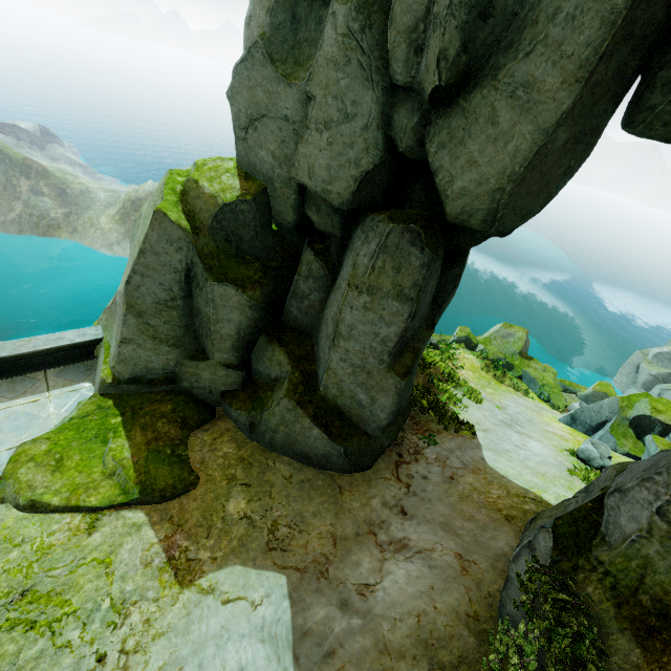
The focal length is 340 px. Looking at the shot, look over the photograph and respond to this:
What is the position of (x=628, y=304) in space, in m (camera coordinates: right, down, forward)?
(65.40, -6.90, 74.88)

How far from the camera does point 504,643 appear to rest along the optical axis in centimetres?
502

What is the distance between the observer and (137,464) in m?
8.15

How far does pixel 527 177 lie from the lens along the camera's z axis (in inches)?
222

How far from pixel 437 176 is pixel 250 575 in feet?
29.6

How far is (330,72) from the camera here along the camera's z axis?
6.39 metres

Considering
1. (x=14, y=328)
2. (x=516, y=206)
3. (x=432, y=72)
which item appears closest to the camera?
(x=432, y=72)

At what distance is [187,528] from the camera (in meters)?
7.64

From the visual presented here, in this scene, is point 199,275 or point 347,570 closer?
point 347,570

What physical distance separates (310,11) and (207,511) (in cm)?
1094

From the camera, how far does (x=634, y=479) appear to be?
15.4 ft

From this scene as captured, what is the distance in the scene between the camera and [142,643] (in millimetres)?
6082

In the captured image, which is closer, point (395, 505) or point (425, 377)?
point (395, 505)

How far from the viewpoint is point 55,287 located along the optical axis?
1262 inches

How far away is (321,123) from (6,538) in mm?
10630

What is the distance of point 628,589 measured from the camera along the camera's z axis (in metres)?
4.14

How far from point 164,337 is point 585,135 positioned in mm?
10367

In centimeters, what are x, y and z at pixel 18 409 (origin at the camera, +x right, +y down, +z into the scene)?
(-900, 210, 952)

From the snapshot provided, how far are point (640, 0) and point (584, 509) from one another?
22.1 ft

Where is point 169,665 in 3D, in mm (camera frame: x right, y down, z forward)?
(-2949, 5851, 5953)

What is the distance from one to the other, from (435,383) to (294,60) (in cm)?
1161

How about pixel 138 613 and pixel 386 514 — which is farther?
pixel 386 514

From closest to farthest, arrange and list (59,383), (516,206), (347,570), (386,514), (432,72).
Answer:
(432,72) < (516,206) < (347,570) < (386,514) < (59,383)
